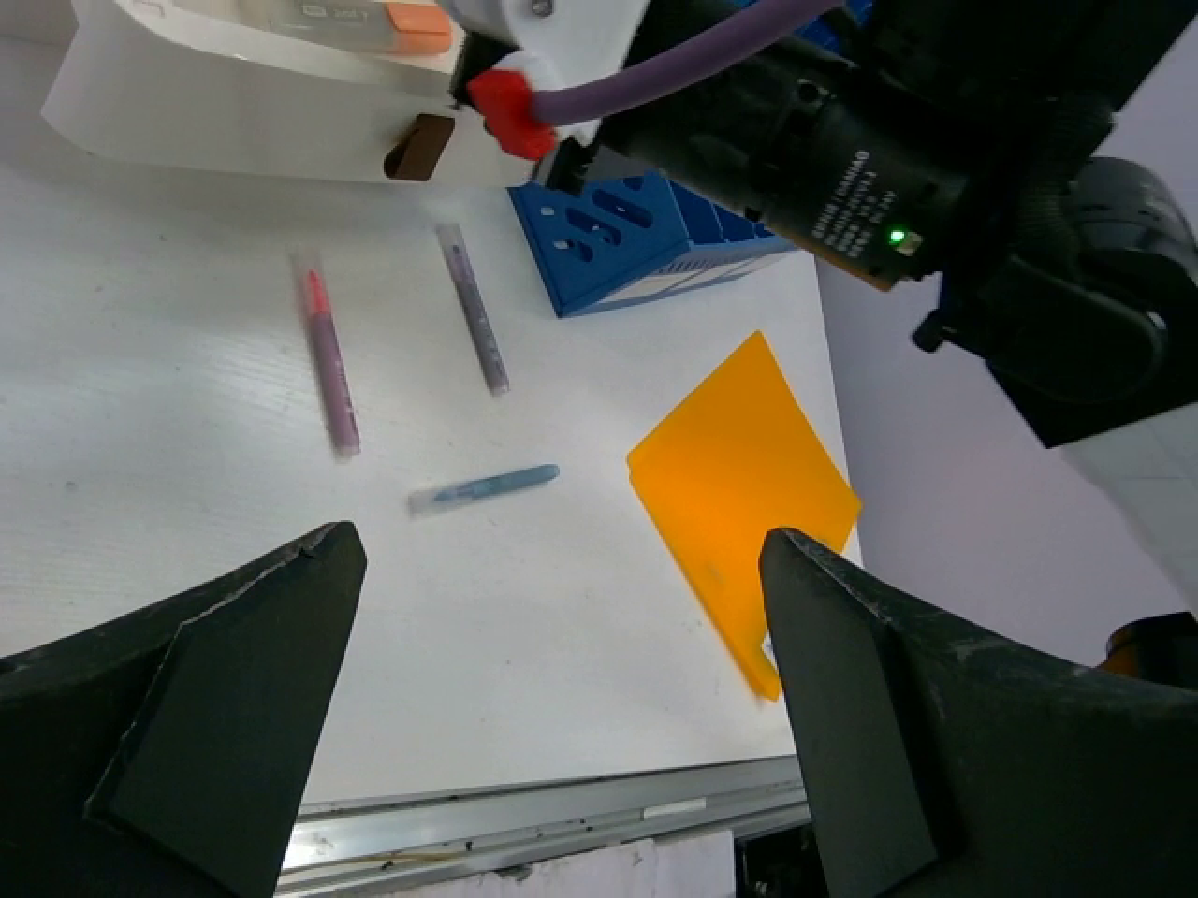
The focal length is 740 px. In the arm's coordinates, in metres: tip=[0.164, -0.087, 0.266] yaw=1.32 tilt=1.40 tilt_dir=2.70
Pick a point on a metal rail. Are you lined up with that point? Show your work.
Metal rail: pixel (562, 814)
Where the gripper would land if lowered vertically: (132, 662)
Gap right in the image ≈ 0.263 m
Gap up in the image ≈ -0.062 m
Image right, in the arm's axes = (cos(yaw), sin(yaw)) = (cos(1.32), sin(1.32)) = (0.248, 0.969)
Image up, in the arm's axes = (-sin(yaw), cos(yaw)) = (-0.969, 0.248)
Move = gap right × image right + gap up × image up = 0.263 × (0.248, 0.969) + (-0.062) × (-0.969, 0.248) = (0.125, 0.239) m
Target = tip + move = (0.164, -0.087) + (0.125, 0.239) = (0.289, 0.152) m
Length of the move = √(0.125² + 0.239²) = 0.270 m
Lined up (within 0.02 m)? 0.270 ≥ 0.02, so no
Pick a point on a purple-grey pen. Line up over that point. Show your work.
Purple-grey pen: pixel (474, 311)
Where the gripper would land if lowered vertically: (132, 662)
Gap right in the image ≈ 0.148 m
Gap up in the image ≈ 0.247 m
Image right, in the arm's axes = (cos(yaw), sin(yaw)) = (cos(1.32), sin(1.32)) = (0.248, 0.969)
Image up, in the arm's axes = (-sin(yaw), cos(yaw)) = (-0.969, 0.248)
Move = gap right × image right + gap up × image up = 0.148 × (0.248, 0.969) + 0.247 × (-0.969, 0.248) = (-0.203, 0.205) m
Target = tip + move = (0.164, -0.087) + (-0.203, 0.205) = (-0.039, 0.118) m
Length of the move = √((-0.203)² + 0.205²) = 0.289 m
Lined up before moving (within 0.02 m)? 0.289 ≥ 0.02, so no
